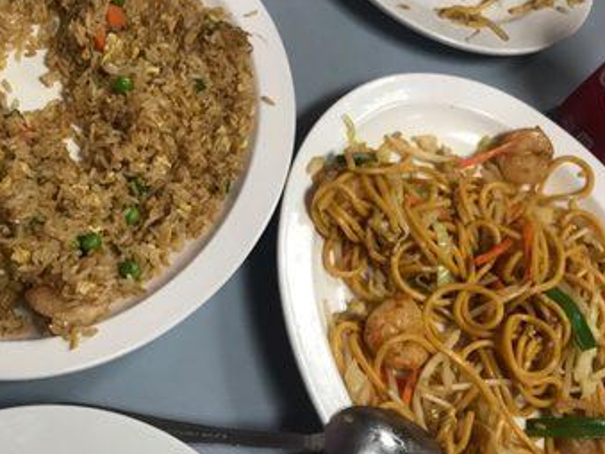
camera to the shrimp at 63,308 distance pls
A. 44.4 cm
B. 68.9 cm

A.

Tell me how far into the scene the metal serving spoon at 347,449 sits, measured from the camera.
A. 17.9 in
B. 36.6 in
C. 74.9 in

A.

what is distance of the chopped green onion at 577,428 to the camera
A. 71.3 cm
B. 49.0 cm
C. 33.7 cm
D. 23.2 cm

B.

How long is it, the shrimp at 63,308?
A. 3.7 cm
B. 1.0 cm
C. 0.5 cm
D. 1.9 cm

A.

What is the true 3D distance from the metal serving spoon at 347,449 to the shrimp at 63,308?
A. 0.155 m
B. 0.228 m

A.

